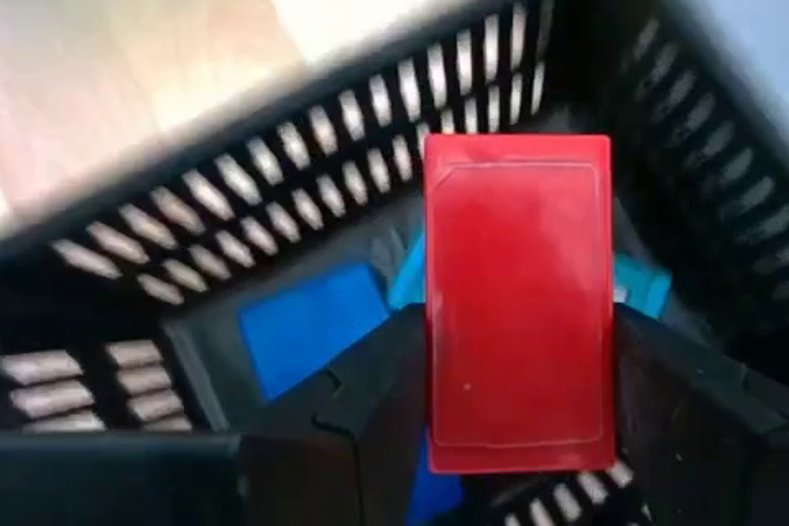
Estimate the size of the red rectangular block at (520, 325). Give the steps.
Physical size ~ 5.8 cm
Edge pixels: (517, 135), (523, 471)
Apparent size = sqrt((523 - 517)**2 + (471 - 135)**2) = 336 px
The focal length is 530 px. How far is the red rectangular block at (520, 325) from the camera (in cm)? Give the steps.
Distance from the camera = focal length * physical size / apparent size = 530 * 5.8 / 336 = 9.1 cm
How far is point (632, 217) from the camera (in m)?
0.15
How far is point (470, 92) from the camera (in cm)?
12.6
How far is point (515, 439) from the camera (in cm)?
9.0
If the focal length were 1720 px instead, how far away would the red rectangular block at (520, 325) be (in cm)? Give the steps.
Distance from the camera = focal length * physical size / apparent size = 1720 * 5.8 / 336 = 29.7 cm
